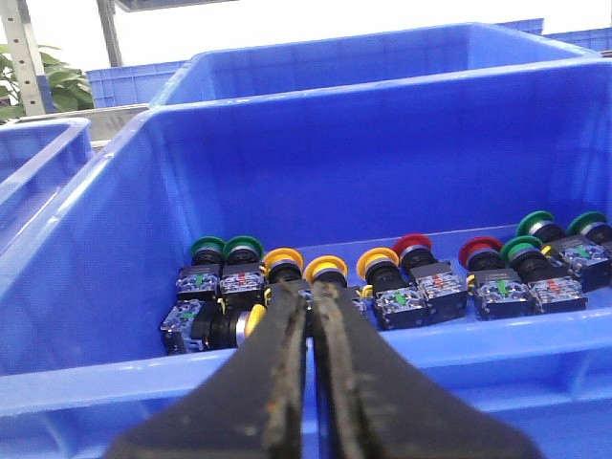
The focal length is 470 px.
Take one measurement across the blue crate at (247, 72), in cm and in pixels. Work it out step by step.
Actual span ≈ 43.2 cm
Opposite edges: (169, 81), (544, 39)
Span in pixels = √((544 - 169)² + (81 - 39)²) = 377 px
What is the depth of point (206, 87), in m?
0.682
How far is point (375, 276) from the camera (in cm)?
39.3
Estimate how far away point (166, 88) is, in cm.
50.8
